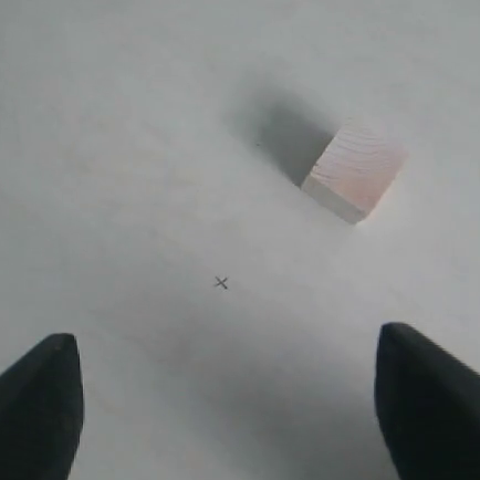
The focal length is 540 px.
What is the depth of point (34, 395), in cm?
9.4
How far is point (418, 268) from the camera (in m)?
0.32
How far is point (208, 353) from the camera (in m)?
0.31
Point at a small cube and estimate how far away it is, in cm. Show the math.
Position in the image: (360, 164)
Edge pixels: (329, 208), (378, 136)
Apparent span = sqrt((378 - 329)**2 + (208 - 136)**2) = 87 px
Physical span ~ 4.9 cm
Depth = focal length * physical span / apparent span = 540 * 4.9 / 87 = 30.4 cm
